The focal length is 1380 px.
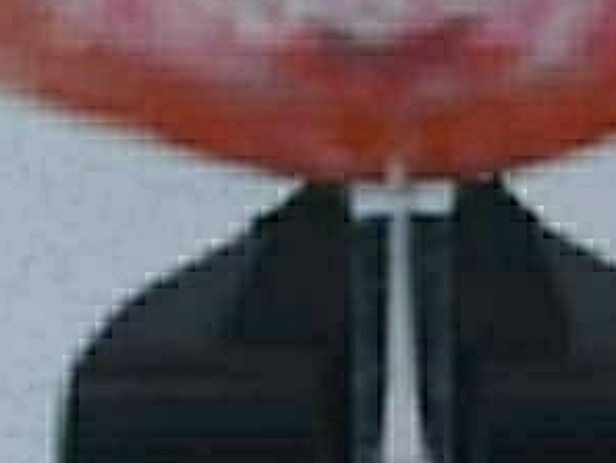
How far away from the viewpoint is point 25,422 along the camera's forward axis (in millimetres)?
307

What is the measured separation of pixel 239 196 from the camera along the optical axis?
38.9 centimetres

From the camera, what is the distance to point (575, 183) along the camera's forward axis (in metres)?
0.395

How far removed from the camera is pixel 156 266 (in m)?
0.358

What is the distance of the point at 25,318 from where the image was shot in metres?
0.339
